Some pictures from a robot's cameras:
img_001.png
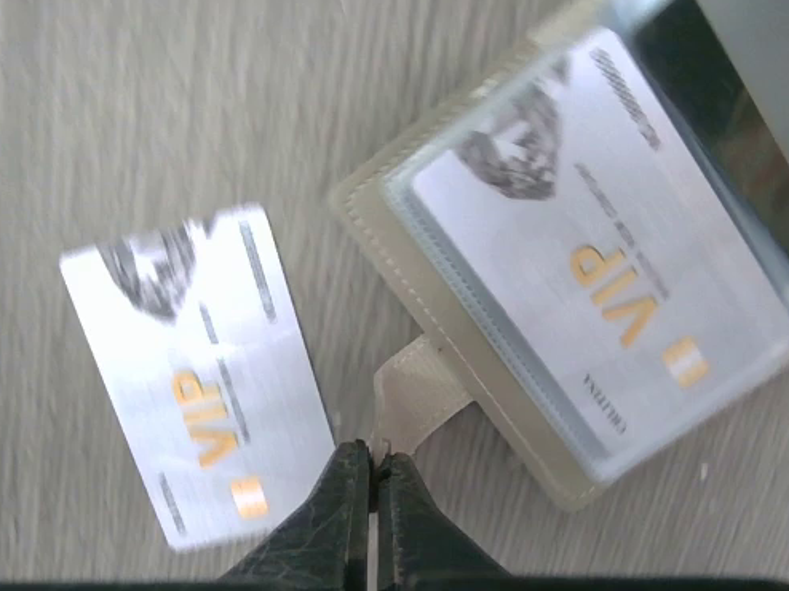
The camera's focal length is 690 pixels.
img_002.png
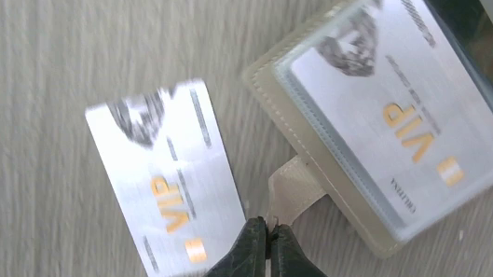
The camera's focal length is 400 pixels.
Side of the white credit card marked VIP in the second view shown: right.
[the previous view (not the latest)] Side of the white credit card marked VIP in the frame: right.
